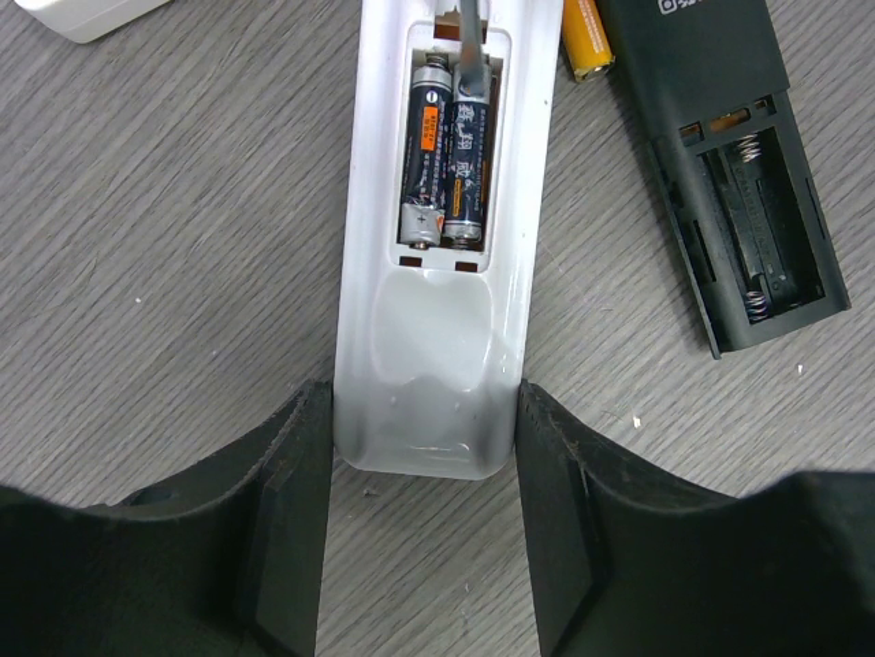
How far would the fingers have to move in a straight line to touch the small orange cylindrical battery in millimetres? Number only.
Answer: 102
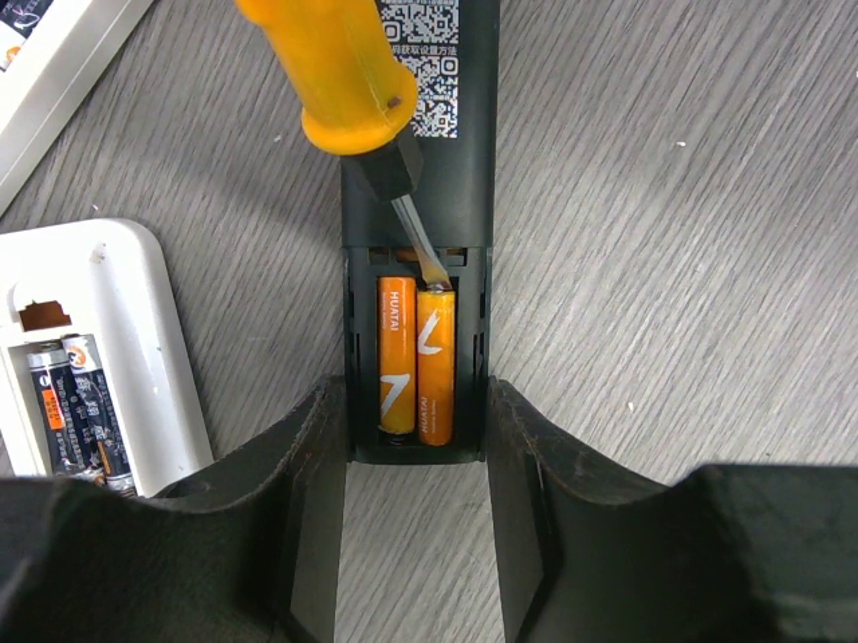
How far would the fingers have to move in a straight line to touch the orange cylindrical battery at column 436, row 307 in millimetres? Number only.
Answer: 27
